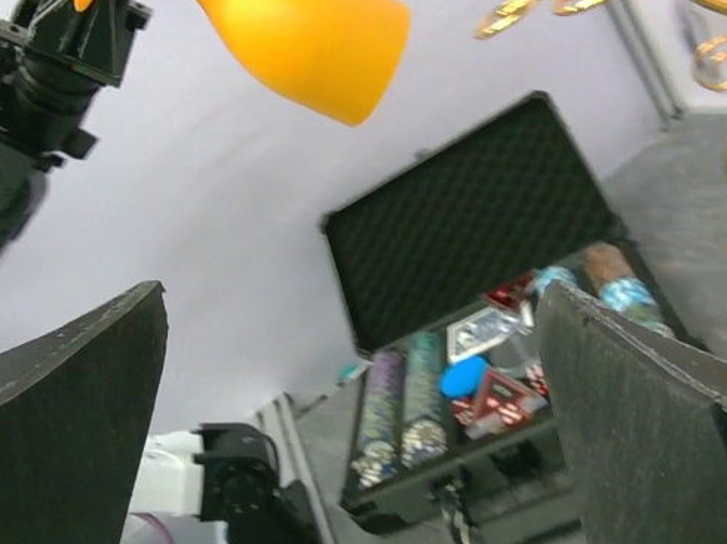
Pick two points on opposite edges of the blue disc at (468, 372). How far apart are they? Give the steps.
Real span ≈ 4.9 cm
Edge pixels: (446, 395), (482, 358)
Span in pixels = √((482 − 446)² + (395 − 358)²) = 52 px
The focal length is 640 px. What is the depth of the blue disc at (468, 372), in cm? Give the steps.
Depth = focal length × real span / span in pixels = 640 × 4.9 / 52 = 60.3 cm
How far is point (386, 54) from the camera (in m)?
0.35
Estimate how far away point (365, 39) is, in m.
0.35
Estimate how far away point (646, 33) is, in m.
0.94
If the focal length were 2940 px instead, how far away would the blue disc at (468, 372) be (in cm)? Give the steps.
Depth = focal length × real span / span in pixels = 2940 × 4.9 / 52 = 277.0 cm
